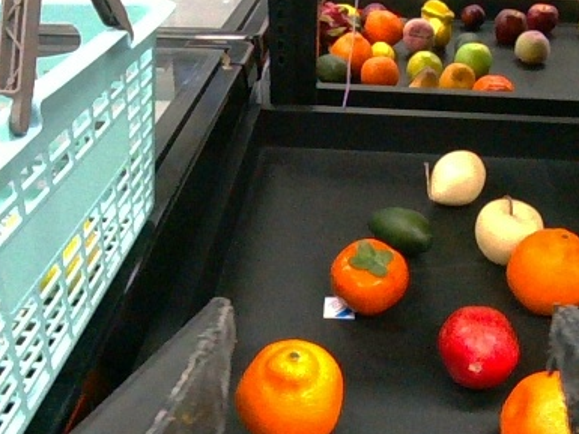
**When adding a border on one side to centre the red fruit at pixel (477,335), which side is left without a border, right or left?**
left

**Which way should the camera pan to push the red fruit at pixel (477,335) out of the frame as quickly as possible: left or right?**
left

